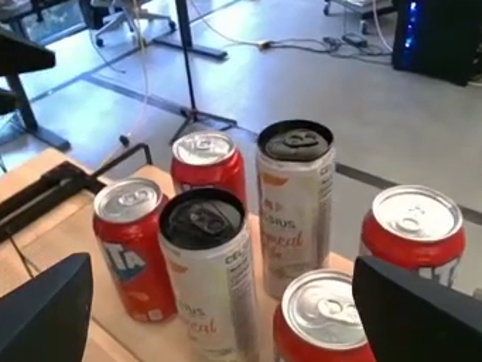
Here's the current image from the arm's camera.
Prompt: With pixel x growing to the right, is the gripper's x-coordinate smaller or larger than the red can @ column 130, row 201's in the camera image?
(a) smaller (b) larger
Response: (b)

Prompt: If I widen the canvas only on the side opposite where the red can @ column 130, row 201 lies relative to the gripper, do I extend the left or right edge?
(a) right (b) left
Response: (a)

